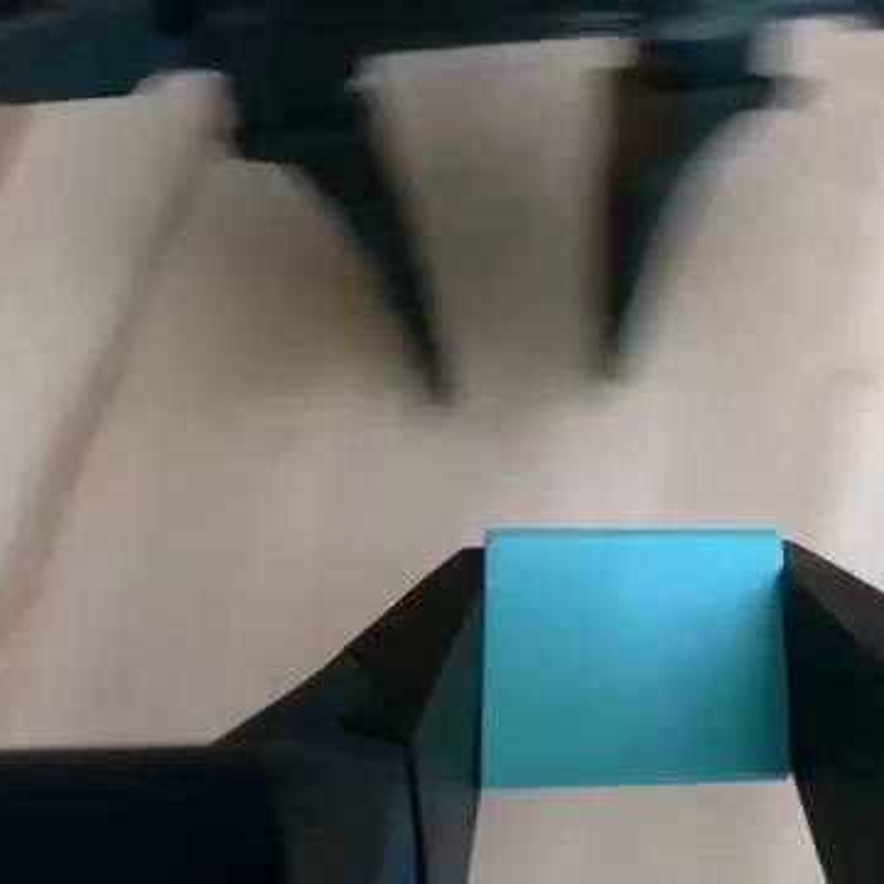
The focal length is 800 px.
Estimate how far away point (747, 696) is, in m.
0.092
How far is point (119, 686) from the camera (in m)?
0.185
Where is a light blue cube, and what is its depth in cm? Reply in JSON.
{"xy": [629, 651], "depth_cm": 9.1}
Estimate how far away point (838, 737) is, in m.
0.082
